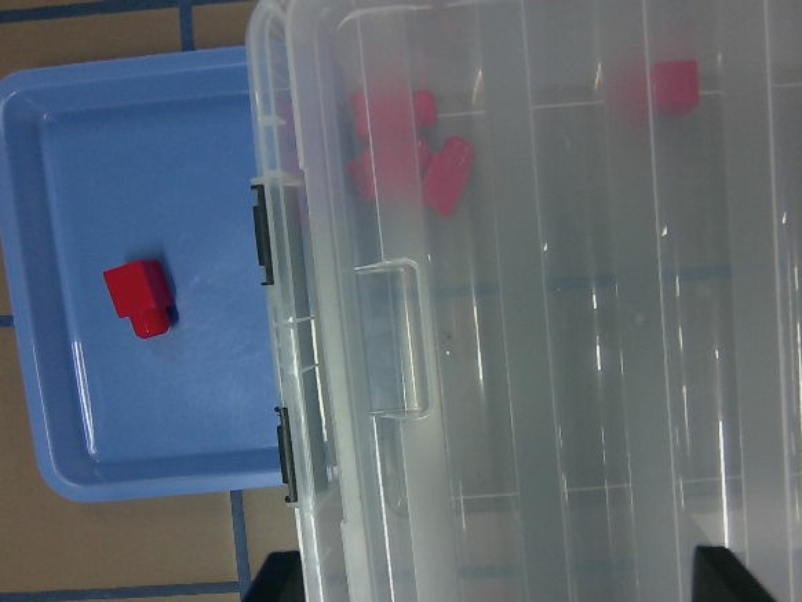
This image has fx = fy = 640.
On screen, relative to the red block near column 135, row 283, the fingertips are lower.
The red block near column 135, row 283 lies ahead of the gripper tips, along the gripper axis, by 32 cm.
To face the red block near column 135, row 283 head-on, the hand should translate 25 cm to the left and 6 cm up.
